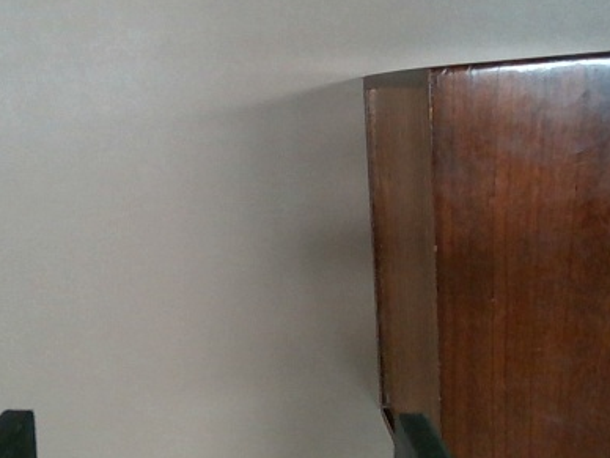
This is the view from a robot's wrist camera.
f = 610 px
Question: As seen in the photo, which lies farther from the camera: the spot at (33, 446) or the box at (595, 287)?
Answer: The box at (595, 287).

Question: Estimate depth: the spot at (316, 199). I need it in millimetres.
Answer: 602 millimetres.

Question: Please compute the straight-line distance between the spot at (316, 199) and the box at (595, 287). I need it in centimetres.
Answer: 26.7 centimetres.

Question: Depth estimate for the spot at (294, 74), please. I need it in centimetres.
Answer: 57.4 centimetres.

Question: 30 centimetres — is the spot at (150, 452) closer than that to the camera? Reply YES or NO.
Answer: NO.

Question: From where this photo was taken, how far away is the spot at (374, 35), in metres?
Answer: 0.573 metres.

